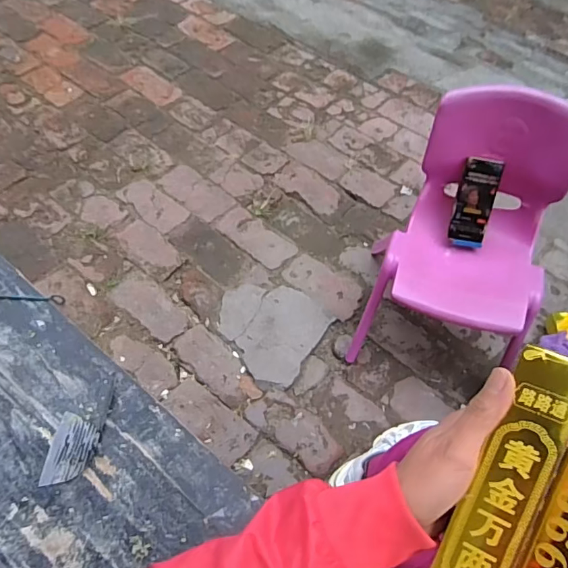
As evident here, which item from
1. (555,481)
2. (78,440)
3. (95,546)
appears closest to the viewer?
(555,481)

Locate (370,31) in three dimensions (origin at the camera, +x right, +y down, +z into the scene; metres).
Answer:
(0.295, -0.834, 1.678)

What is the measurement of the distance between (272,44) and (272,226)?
2.442ft

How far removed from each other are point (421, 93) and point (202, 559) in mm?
1486

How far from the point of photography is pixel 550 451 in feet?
0.87

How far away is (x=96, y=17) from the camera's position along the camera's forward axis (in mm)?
1734

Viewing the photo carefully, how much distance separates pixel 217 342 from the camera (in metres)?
1.06

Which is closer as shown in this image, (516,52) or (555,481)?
(555,481)

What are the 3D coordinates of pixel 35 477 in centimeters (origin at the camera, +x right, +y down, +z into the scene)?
(-49.3, 38.8, 88.1)

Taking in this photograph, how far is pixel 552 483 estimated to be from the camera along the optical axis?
26.3 centimetres

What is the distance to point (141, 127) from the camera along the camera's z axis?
1.44 m

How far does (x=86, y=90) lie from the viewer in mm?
1526

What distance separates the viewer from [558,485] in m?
0.26

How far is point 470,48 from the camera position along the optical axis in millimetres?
1693

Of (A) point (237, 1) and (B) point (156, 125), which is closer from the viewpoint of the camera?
(B) point (156, 125)

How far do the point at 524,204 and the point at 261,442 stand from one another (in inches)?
27.51

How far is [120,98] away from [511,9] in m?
1.58

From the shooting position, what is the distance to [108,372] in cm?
100.3

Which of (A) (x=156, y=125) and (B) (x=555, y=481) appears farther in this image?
(A) (x=156, y=125)

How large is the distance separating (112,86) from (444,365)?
1.30 meters

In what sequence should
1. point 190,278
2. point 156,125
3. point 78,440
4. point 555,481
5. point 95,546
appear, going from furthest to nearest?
point 156,125 → point 190,278 → point 78,440 → point 95,546 → point 555,481

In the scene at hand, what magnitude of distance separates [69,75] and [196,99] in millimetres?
420

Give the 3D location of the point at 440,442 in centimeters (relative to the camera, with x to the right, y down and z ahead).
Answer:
(10.1, 10.3, 28.5)
